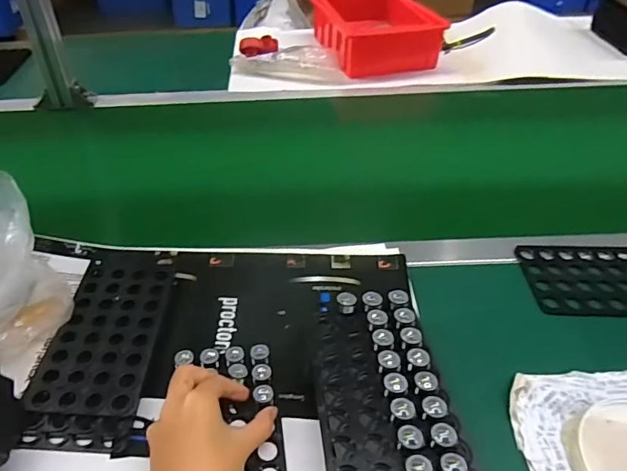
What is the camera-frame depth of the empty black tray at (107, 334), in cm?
48.6
